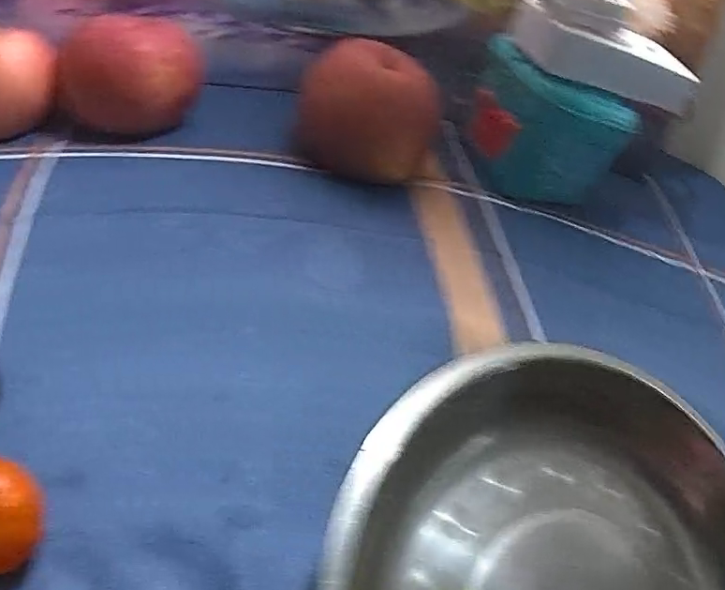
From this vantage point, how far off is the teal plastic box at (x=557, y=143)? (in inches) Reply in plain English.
The z-distance from the camera to the teal plastic box at (x=557, y=143) is 12.6 in.
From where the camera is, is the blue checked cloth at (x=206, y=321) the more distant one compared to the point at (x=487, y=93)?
No
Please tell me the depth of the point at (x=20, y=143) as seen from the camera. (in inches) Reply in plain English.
Looking through the camera, the point at (x=20, y=143) is about 10.6 in away.
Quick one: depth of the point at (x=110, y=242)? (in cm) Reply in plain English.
The range from the camera to the point at (x=110, y=242) is 23.8 cm.
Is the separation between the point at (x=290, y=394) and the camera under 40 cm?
Yes
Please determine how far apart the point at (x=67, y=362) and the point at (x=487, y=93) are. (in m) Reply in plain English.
The Euclidean distance from the point at (x=67, y=362) to the point at (x=487, y=93) measures 0.283 m.
